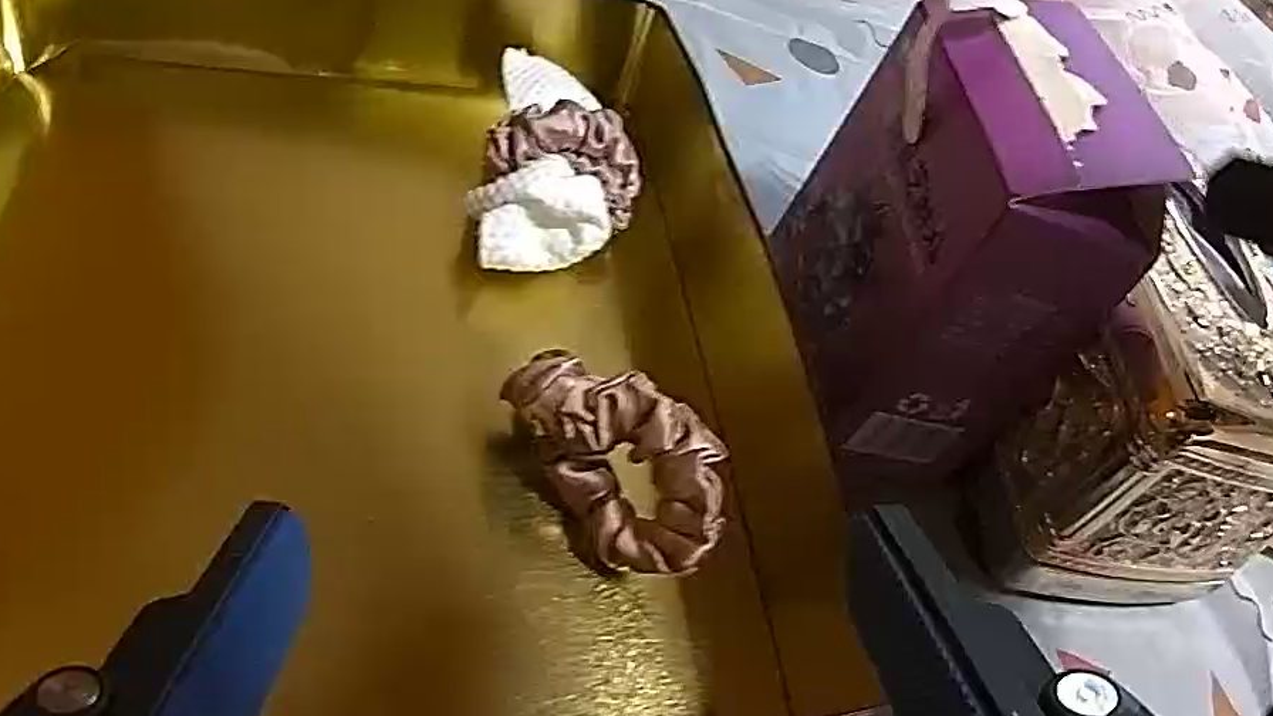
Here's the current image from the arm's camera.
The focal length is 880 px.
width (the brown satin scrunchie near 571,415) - 43 mm
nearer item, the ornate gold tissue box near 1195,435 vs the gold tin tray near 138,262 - The ornate gold tissue box
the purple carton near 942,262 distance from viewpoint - 215 mm
